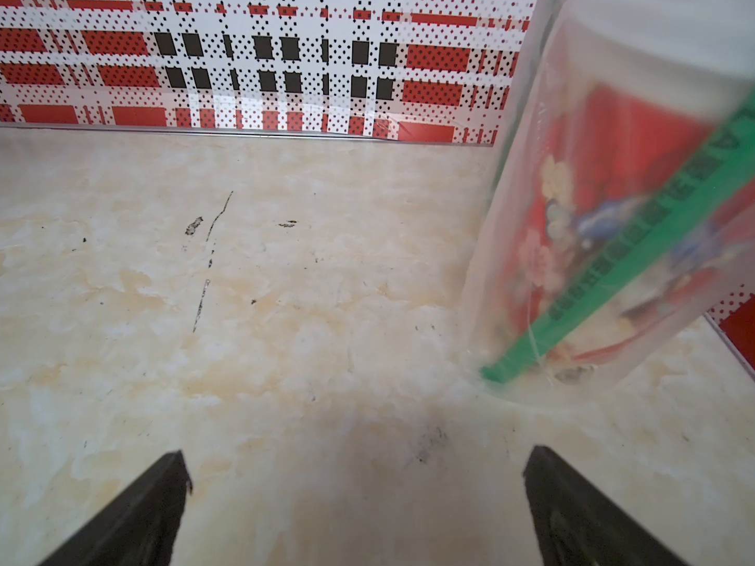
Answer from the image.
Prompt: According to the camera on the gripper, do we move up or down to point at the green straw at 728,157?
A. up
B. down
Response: A

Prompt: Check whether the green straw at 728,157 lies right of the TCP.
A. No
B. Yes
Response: B

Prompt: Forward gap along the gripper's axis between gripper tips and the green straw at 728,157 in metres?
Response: 0.022 metres

